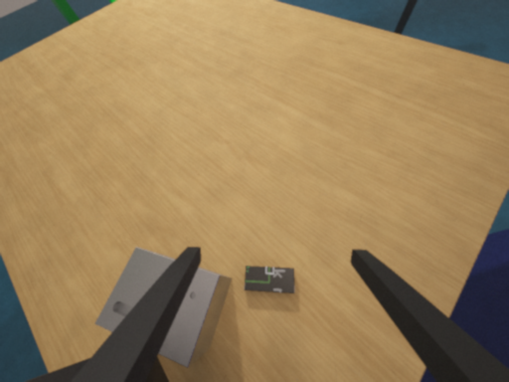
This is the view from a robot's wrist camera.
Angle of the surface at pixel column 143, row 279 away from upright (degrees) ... 90
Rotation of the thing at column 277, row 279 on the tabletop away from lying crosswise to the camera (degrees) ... 3
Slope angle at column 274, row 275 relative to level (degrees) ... 0
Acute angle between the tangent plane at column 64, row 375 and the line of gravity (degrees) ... 0
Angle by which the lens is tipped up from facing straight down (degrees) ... 27
